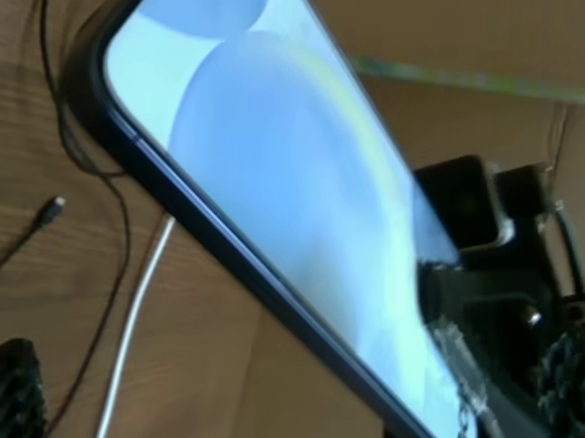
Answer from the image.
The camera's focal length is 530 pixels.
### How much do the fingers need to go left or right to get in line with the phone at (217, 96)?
1.0 cm left.

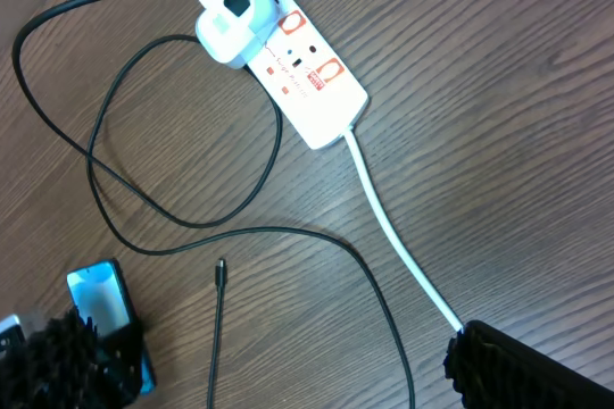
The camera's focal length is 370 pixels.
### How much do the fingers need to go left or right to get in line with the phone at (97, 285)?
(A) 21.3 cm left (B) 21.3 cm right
A

